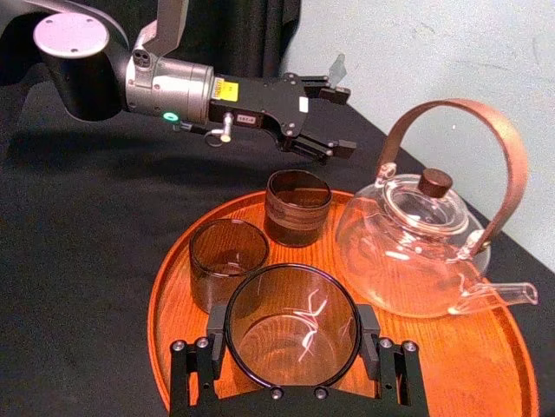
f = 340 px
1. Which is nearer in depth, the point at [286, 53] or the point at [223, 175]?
the point at [223, 175]
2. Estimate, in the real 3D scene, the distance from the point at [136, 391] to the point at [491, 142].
19.9 in
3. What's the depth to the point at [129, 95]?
12.3 in
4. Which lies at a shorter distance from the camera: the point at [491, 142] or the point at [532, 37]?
the point at [532, 37]
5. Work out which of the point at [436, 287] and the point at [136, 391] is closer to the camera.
the point at [136, 391]
